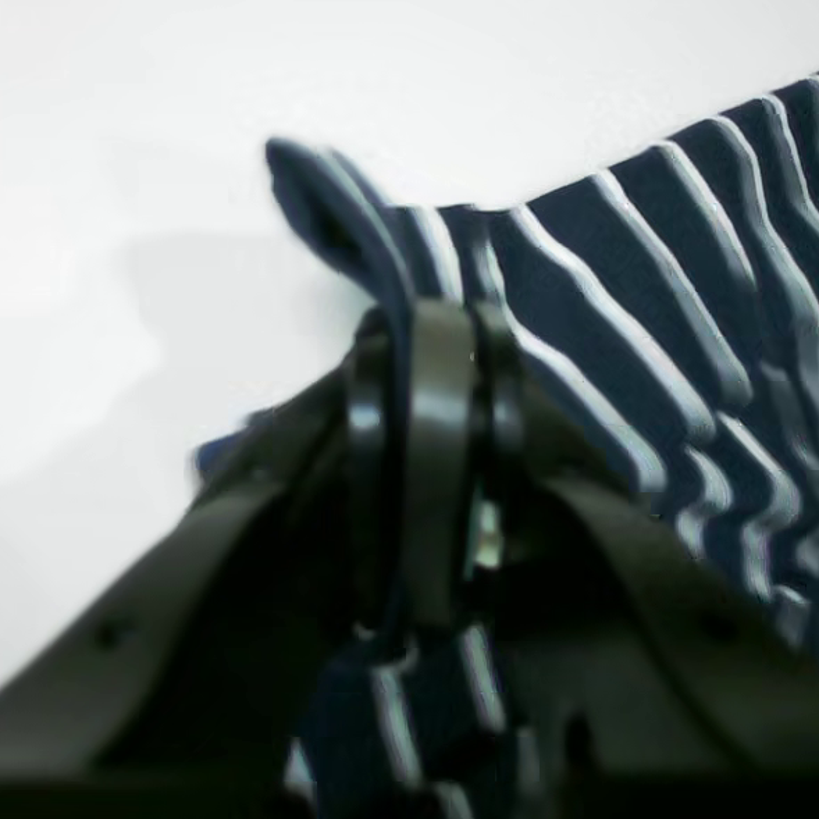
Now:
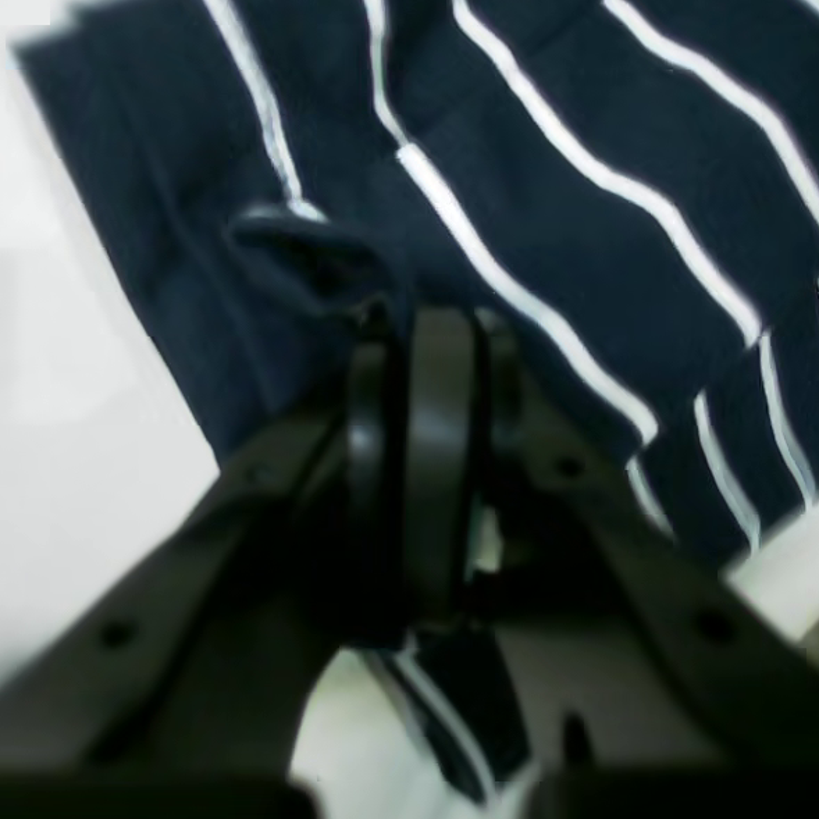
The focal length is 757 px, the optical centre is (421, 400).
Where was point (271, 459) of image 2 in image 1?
on the gripper
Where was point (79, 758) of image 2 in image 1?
on the gripper
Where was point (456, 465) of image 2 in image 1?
on the gripper
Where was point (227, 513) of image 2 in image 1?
on the gripper
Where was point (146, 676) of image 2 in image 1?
on the gripper
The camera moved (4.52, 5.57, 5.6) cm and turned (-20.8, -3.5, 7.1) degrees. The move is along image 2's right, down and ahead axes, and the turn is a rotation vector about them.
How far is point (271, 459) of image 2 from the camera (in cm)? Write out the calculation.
In image 1: it moves with the camera, so can't triangulate
Estimated depth ≈ 9.3 cm
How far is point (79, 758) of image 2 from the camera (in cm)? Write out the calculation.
In image 1: it moves with the camera, so can't triangulate
Estimated depth ≈ 5.3 cm
